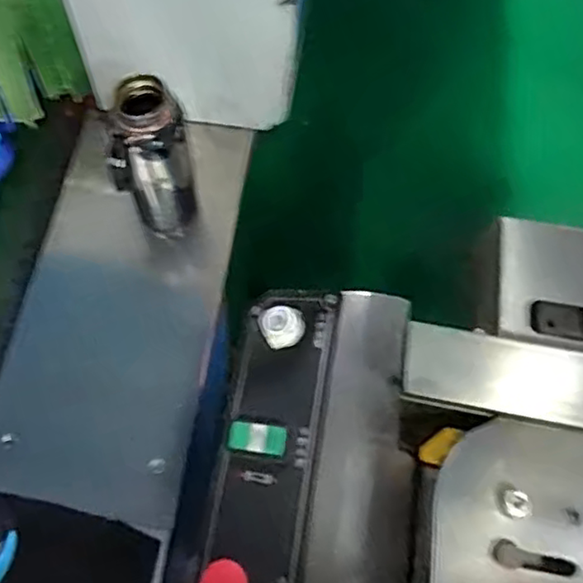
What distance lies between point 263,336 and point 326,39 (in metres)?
1.83

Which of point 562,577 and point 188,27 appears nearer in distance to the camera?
point 562,577

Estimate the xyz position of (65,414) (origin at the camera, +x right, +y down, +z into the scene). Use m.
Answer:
(-0.263, 0.142, 0.735)

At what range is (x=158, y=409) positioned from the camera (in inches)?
29.04

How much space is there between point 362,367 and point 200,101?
1.463ft

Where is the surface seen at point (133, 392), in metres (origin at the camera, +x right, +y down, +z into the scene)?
(-0.186, 0.118, 0.748)

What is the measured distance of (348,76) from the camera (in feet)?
7.35

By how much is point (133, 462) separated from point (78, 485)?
0.207ft

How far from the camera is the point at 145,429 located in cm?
72.9

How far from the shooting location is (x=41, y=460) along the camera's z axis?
70.9 centimetres

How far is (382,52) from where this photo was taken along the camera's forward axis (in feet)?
7.11

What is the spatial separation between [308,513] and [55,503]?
0.986ft

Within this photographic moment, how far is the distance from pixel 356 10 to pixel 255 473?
1.91 metres

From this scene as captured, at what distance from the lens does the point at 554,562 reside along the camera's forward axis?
0.45 meters

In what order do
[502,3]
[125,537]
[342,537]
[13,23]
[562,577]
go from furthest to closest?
[502,3] > [13,23] > [125,537] > [342,537] > [562,577]

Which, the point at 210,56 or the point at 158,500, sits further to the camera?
the point at 210,56

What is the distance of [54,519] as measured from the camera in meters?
0.68

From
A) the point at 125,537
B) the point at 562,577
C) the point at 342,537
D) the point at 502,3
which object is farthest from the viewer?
the point at 502,3

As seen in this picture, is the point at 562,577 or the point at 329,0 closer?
the point at 562,577

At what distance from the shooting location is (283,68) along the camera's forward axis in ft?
2.56

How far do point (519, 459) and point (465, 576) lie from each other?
0.09 m

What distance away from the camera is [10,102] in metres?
0.86

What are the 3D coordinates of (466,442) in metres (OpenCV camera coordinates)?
(0.122, 0.105, 0.475)
